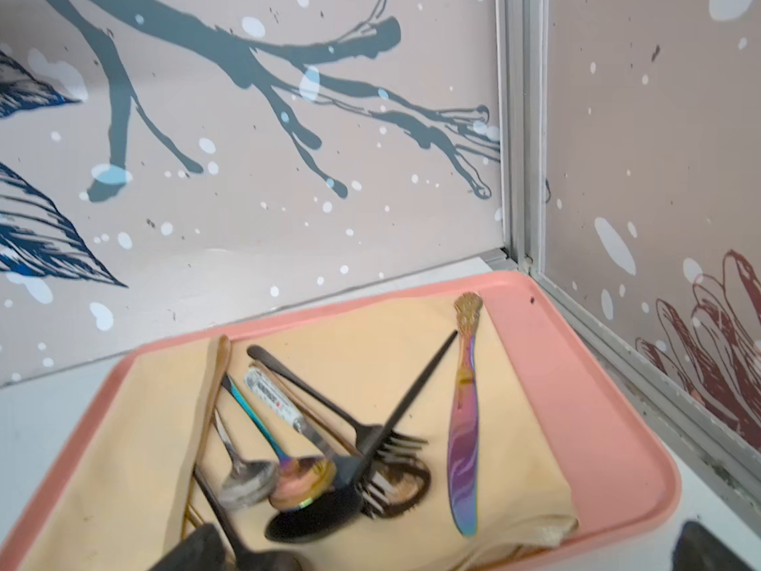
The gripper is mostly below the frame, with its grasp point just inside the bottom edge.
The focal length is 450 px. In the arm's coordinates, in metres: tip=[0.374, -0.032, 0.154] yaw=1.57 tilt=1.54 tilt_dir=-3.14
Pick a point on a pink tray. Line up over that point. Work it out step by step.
Pink tray: pixel (619, 448)
Spot straight below the gripper: below the image
Offset right in the image ≈ 0.103 m
Offset up in the image ≈ 0.147 m
Image right, in the arm's axes = (cos(yaw), sin(yaw)) = (cos(1.57), sin(1.57)) = (0.001, 1.000)
Image up, in the arm's axes = (-sin(yaw), cos(yaw)) = (-1.000, 0.001)
Move = offset right × image right + offset up × image up = 0.103 × (0.001, 1.000) + 0.147 × (-1.000, 0.001) = (-0.147, 0.103) m
Goal = tip + move = (0.374, -0.032) + (-0.147, 0.103) = (0.227, 0.071) m
Length of the move = √((-0.147)² + 0.103²) = 0.179 m
Lined up before the move (within 0.02 m)? 0.179 ≥ 0.02, so no
